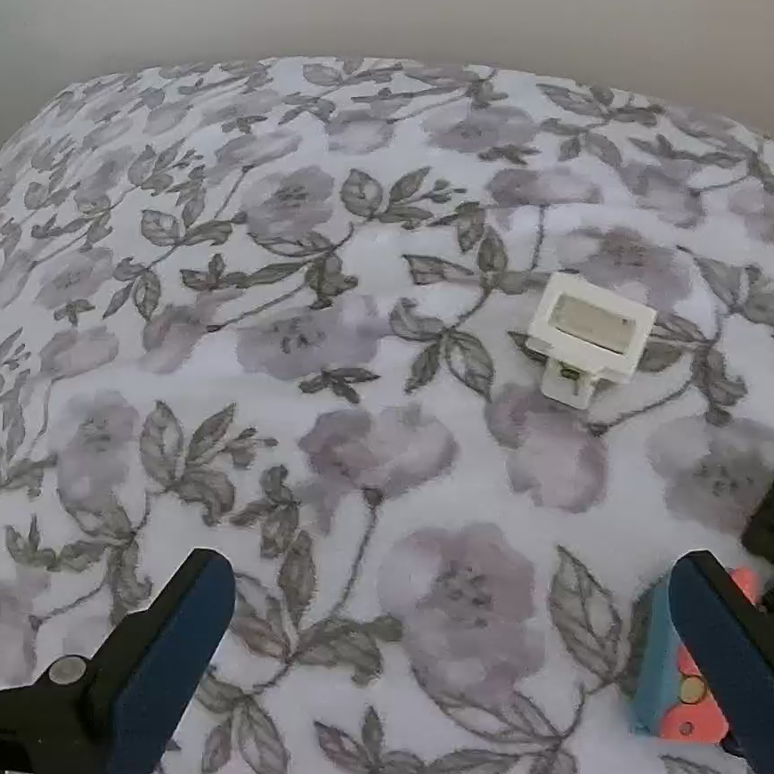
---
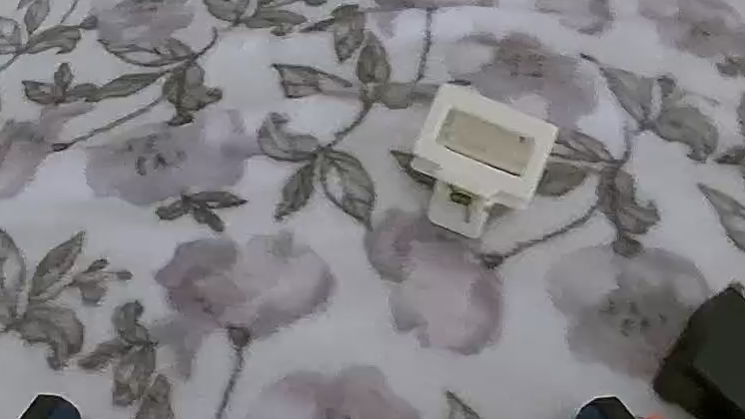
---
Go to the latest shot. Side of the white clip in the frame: right.
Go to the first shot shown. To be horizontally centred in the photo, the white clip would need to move left.
